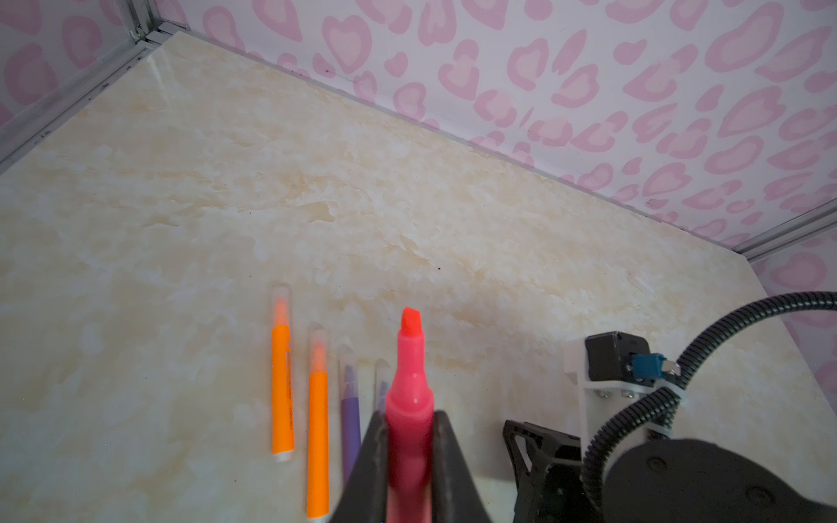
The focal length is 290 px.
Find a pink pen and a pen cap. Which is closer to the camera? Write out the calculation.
Pink pen: pixel (411, 395), depth ≈ 8.0 cm
Pen cap: pixel (318, 334), depth ≈ 27.4 cm
Comparison: 8.0 < 27.4
Closer: pink pen
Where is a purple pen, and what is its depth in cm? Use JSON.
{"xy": [350, 404], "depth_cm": 24.7}
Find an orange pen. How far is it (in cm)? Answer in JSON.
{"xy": [280, 384], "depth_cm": 23.7}
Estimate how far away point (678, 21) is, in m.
0.376
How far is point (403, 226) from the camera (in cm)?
37.4
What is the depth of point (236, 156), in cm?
34.7
